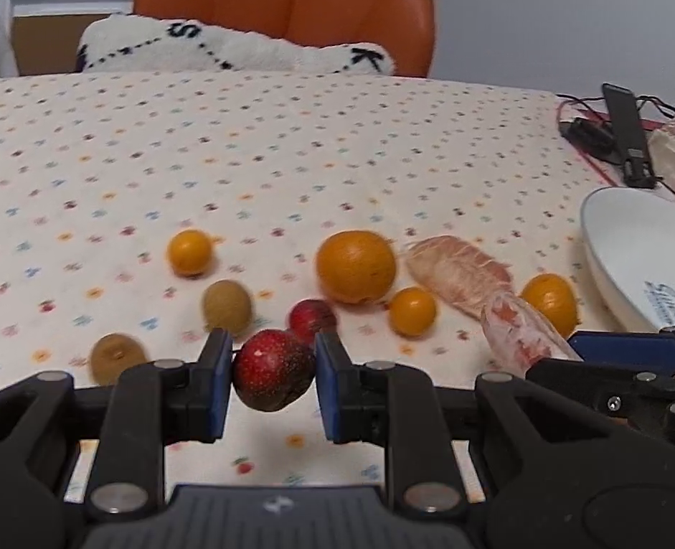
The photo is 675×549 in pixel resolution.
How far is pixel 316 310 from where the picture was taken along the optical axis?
25.1 centimetres

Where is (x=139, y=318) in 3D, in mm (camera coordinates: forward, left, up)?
(249, 96, -23)

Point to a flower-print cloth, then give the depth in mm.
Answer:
(211, 159), 368 mm

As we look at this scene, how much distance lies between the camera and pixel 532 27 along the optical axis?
1.27m

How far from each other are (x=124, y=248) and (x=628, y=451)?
27.0 centimetres

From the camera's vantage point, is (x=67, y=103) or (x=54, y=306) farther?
(x=67, y=103)

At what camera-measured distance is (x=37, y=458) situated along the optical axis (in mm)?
69

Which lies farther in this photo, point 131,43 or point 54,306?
point 131,43

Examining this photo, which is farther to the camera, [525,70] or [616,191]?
[525,70]

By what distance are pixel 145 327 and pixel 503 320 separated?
164mm

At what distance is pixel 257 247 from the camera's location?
0.31 m

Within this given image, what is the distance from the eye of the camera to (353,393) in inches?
4.42

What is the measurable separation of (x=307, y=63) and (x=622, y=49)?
79.1 cm

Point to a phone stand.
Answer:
(630, 134)

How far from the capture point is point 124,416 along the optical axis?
0.08 meters

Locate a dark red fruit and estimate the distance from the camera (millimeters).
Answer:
[272, 371], 137 millimeters

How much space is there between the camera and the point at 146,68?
2.242ft

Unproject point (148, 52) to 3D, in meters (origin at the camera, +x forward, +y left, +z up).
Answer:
(0.680, 0.266, 0.315)

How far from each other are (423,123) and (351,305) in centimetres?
26.9

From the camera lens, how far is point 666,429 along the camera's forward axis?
0.13 metres
